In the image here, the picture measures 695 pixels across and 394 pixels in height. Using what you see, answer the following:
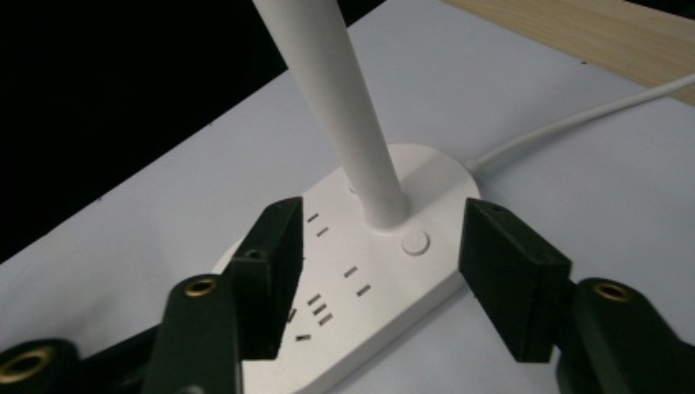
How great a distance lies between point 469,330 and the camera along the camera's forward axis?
0.187m

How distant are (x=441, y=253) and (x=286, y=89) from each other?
0.790ft

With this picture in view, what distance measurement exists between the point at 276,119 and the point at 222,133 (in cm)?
5.8

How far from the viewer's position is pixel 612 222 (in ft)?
0.631

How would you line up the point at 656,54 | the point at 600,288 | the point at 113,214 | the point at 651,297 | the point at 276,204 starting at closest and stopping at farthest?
the point at 600,288 < the point at 276,204 < the point at 651,297 < the point at 656,54 < the point at 113,214

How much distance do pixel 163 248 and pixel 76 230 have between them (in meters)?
0.118

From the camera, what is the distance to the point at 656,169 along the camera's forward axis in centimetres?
19.9

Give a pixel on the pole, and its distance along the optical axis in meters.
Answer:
(345, 107), 0.126 meters

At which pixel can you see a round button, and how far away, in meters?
(413, 242), 0.188 meters

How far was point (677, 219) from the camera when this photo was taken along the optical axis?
0.182 meters

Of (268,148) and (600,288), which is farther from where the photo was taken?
(268,148)

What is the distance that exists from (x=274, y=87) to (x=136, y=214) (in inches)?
6.93

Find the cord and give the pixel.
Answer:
(576, 115)

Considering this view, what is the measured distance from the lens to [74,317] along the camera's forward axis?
0.921 ft

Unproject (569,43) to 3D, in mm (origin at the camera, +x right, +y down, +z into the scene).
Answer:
(170, -117, 270)

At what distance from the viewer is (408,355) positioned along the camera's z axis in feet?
0.623

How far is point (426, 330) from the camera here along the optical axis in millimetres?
193

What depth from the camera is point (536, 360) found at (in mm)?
76

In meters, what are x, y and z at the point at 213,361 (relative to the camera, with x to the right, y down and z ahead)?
(-0.019, 0.023, 0.050)

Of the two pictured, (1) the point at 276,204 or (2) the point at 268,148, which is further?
(2) the point at 268,148
